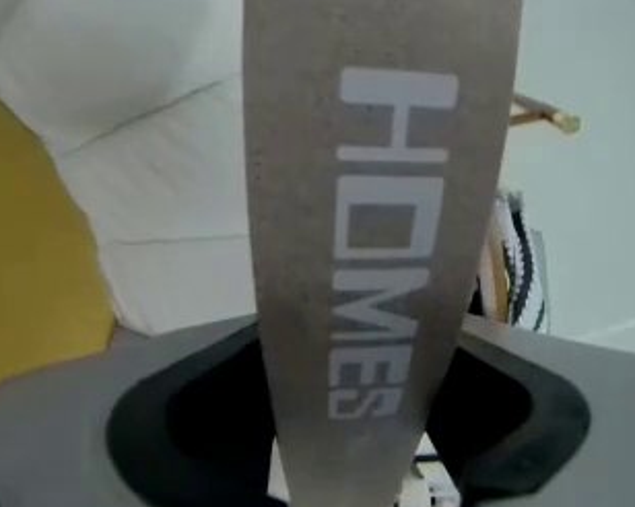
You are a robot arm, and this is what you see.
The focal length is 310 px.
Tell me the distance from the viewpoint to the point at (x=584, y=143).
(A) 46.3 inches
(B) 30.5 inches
(B)
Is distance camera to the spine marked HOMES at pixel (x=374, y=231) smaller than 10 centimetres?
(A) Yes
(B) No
(A)
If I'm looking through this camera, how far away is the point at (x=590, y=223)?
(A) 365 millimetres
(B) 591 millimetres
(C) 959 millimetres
(C)
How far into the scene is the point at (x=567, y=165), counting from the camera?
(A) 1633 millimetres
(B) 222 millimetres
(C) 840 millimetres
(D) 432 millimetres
(C)
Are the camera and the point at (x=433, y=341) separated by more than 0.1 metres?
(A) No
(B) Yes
(A)
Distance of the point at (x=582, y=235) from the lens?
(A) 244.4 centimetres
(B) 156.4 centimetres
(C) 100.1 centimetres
(C)
